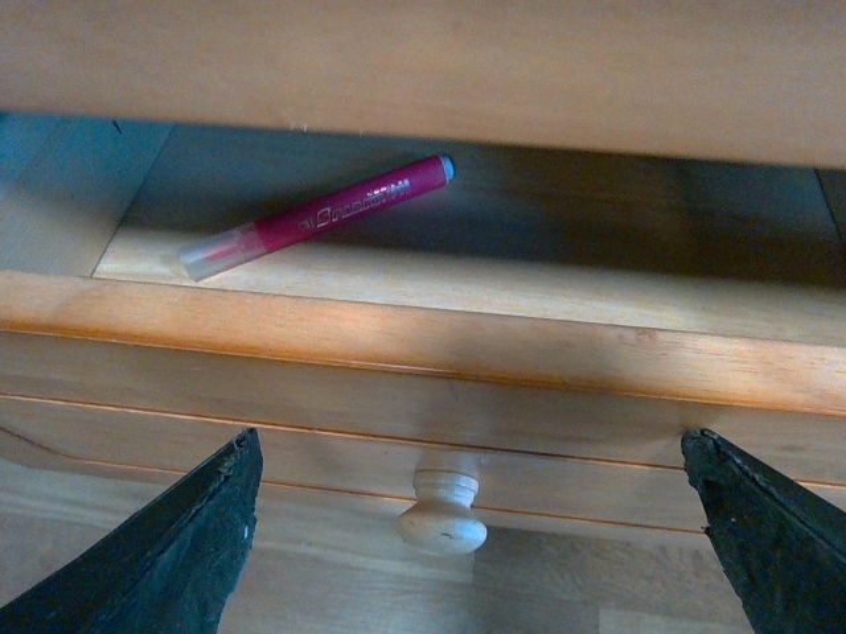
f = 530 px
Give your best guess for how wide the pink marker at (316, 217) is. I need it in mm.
Around 14mm.
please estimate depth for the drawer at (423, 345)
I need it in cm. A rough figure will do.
Around 9cm.
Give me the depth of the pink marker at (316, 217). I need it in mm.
Around 232mm.
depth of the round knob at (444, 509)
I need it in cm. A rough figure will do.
Around 13cm.
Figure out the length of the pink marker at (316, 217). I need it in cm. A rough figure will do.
Around 13cm.
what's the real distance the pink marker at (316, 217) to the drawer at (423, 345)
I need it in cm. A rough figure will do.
Around 16cm.
